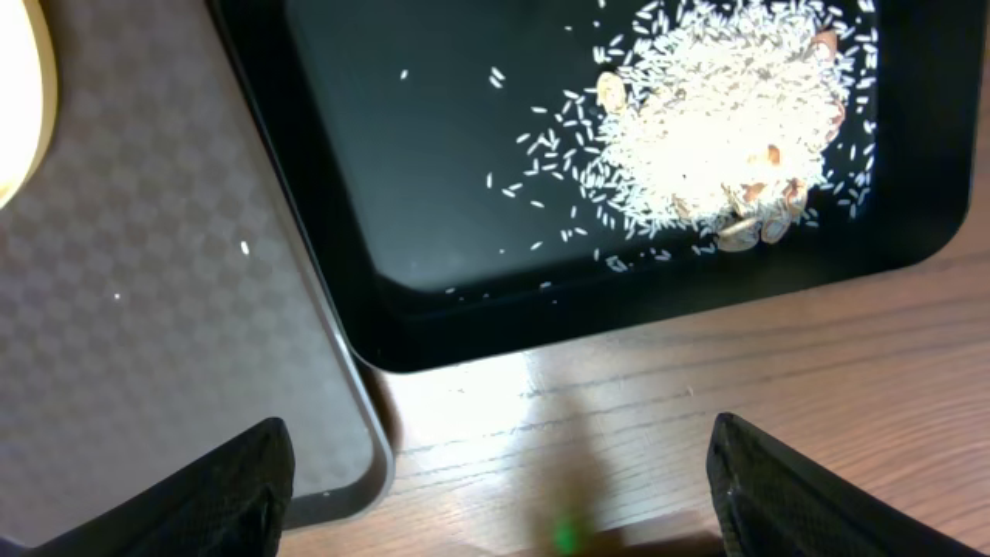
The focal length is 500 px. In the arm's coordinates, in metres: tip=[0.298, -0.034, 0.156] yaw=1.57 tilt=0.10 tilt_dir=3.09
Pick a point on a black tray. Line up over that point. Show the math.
Black tray: pixel (387, 144)
Going straight down, the gripper lands at: (490, 238)
Gap right in the image ≈ -0.050 m
Gap up in the image ≈ 0.046 m
Image right, in the arm's axes = (cos(yaw), sin(yaw)) = (cos(1.57), sin(1.57)) = (0.001, 1.000)
Image up, in the arm's axes = (-sin(yaw), cos(yaw)) = (-1.000, 0.001)
Move = gap right * image right + gap up * image up = -0.050 * (0.001, 1.000) + 0.046 * (-1.000, 0.001) = (-0.046, -0.050) m
Goal = tip + move = (0.298, -0.034) + (-0.046, -0.050) = (0.252, -0.084) m
Distance to move = sqrt((-0.046)^2 + (-0.050)^2) = 0.068 m
Already lined up (within 0.02 m)? 0.068 >= 0.02, so no
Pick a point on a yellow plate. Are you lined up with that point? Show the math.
Yellow plate: pixel (28, 79)
Going straight down, the gripper lands at: (490, 238)
Gap right in the image ≈ -0.206 m
Gap up in the image ≈ 0.074 m
Image right, in the arm's axes = (cos(yaw), sin(yaw)) = (cos(1.57), sin(1.57)) = (0.001, 1.000)
Image up, in the arm's axes = (-sin(yaw), cos(yaw)) = (-1.000, 0.001)
Move = gap right * image right + gap up * image up = -0.206 * (0.001, 1.000) + 0.074 * (-1.000, 0.001) = (-0.074, -0.206) m
Goal = tip + move = (0.298, -0.034) + (-0.074, -0.206) = (0.224, -0.240) m
Distance to move = sqrt((-0.074)^2 + (-0.206)^2) = 0.219 m
Lined up (within 0.02 m)? 0.219 >= 0.02, so no
